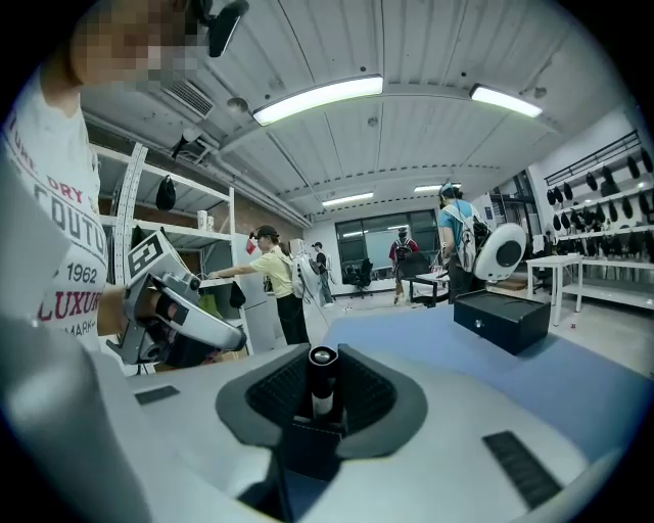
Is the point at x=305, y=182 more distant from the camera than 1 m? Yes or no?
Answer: yes
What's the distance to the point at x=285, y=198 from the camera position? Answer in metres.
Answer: 3.28 m
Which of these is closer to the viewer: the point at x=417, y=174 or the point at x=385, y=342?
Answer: the point at x=385, y=342
